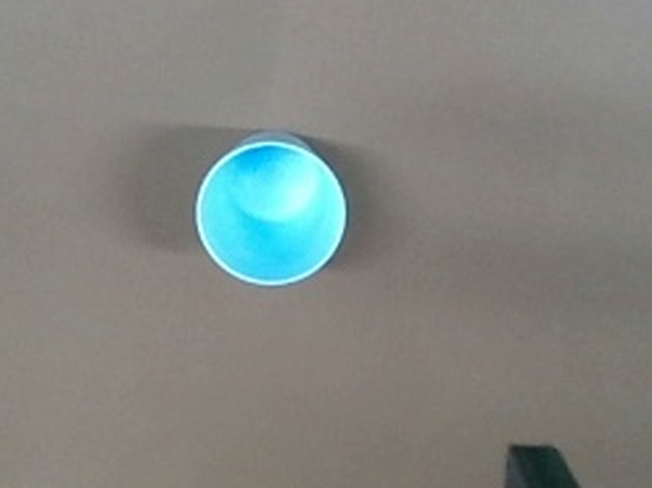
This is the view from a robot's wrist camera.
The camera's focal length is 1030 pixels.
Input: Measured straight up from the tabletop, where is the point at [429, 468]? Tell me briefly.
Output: Its height is 0.0 centimeters.
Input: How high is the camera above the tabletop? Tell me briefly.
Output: It's 59.8 centimeters up.
